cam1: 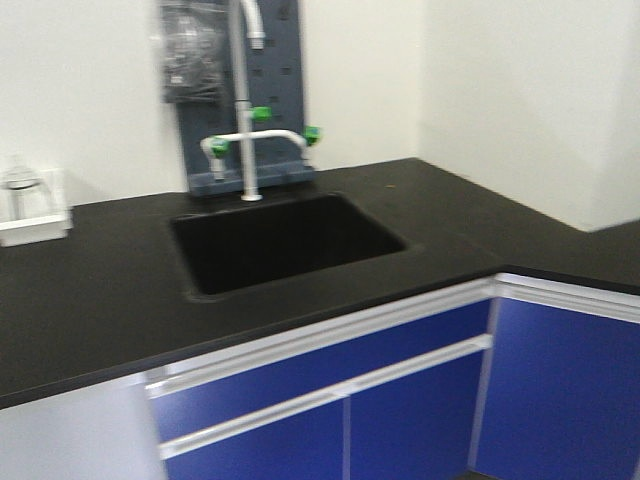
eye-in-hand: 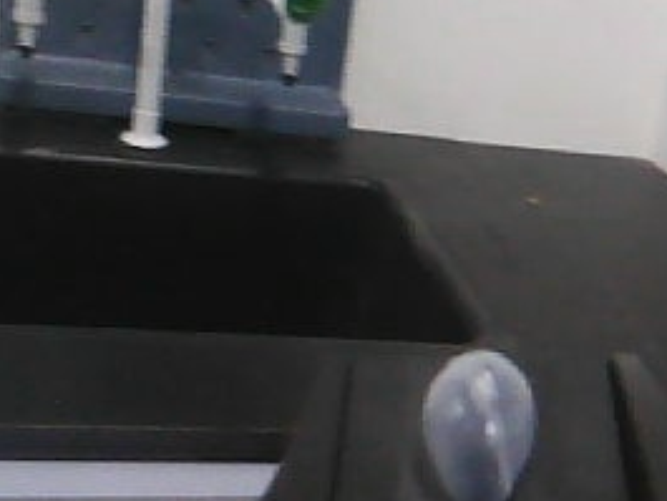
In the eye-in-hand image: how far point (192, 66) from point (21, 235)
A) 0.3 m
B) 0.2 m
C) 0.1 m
A
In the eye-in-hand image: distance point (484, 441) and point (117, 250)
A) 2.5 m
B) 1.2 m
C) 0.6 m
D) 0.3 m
B
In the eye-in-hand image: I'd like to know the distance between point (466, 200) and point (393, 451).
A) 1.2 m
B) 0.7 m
A
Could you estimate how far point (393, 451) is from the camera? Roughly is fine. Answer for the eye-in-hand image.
0.1 m
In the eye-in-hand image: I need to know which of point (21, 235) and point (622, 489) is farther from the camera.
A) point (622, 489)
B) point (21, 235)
B
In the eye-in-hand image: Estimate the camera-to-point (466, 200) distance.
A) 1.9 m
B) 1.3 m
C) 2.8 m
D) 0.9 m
B
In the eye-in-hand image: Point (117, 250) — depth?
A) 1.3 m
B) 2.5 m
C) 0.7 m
A
